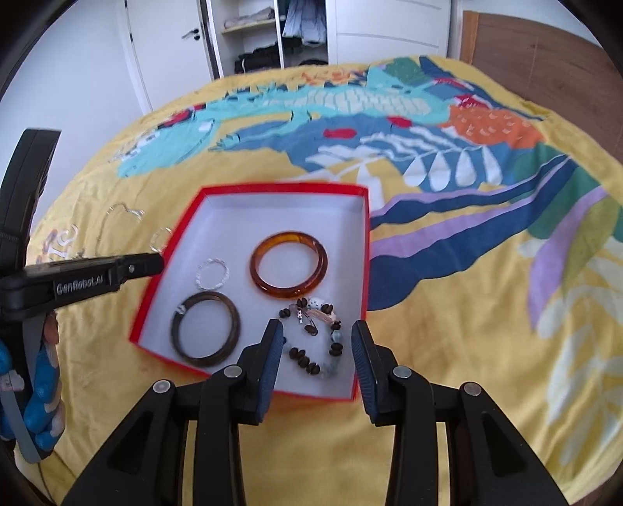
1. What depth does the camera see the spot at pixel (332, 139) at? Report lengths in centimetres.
Its depth is about 37.7 centimetres.
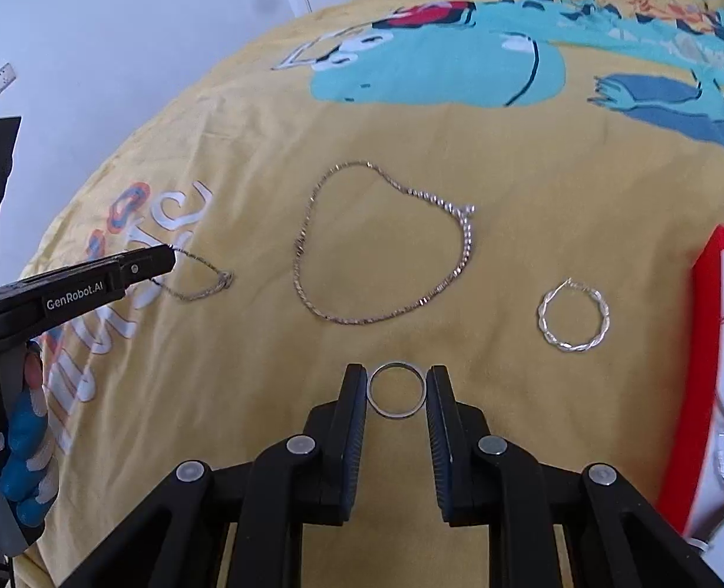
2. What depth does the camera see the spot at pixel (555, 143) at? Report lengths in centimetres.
Its depth is about 22.6 centimetres.
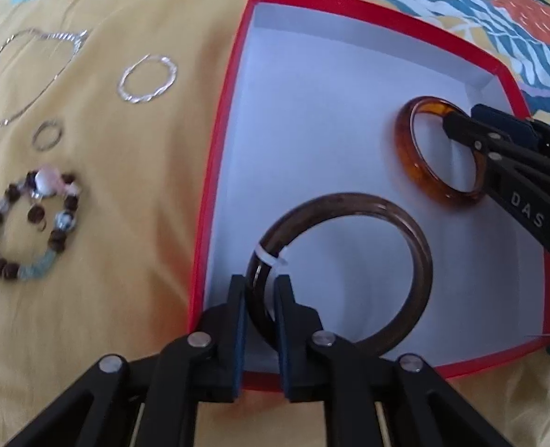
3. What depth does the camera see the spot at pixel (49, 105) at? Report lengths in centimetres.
Its depth is about 13.5 centimetres.
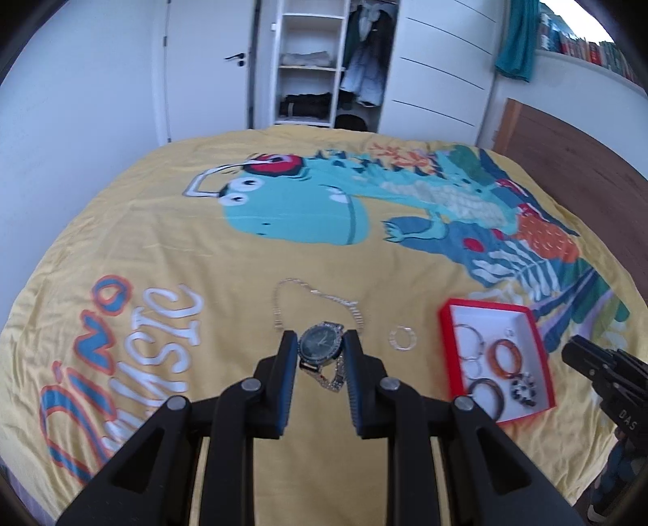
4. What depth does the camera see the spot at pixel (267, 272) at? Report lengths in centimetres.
Its depth is about 40.2 centimetres.
